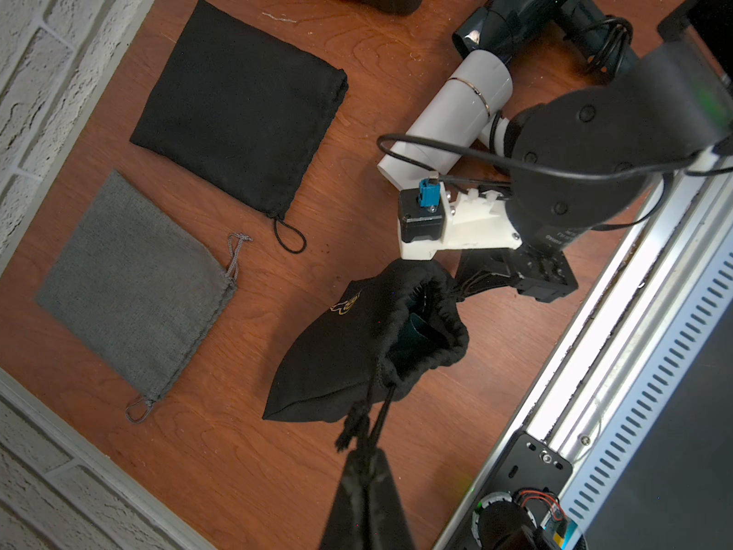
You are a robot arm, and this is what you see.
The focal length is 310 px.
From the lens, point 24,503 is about 373 millimetres away.
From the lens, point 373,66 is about 415 millimetres away.
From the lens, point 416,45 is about 411 millimetres away.
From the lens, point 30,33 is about 402 millimetres away.
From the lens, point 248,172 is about 409 millimetres away.
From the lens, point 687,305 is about 356 millimetres away.
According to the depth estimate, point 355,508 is 69 millimetres from the camera.
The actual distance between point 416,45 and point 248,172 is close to 269 millimetres.
